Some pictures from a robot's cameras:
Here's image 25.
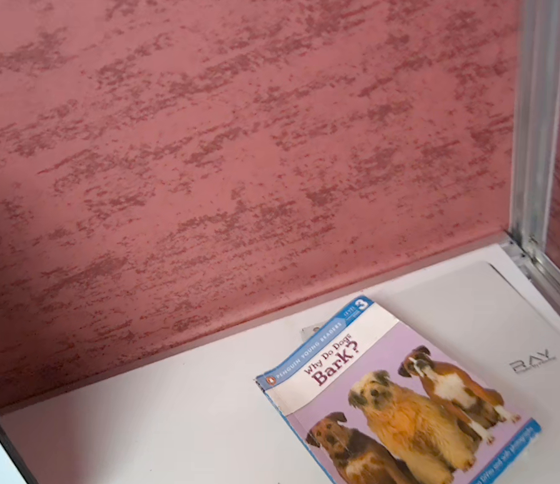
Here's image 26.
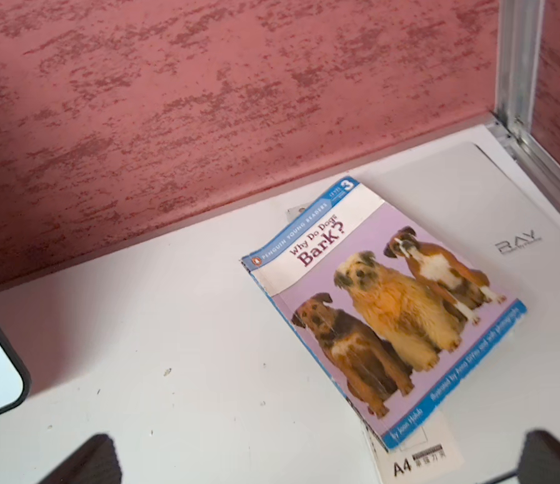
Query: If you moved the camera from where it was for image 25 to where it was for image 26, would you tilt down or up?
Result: Down
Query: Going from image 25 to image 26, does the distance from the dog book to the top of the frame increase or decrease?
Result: Decrease
